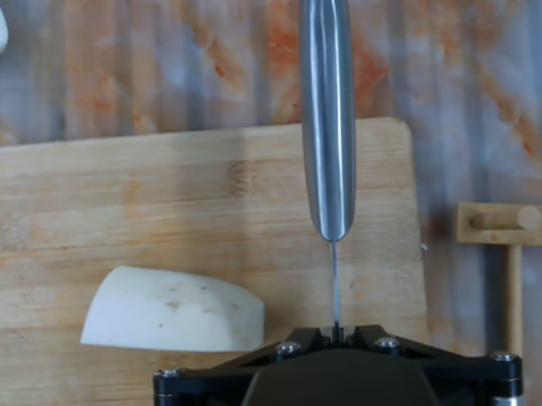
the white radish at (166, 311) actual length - 82 millimetres.
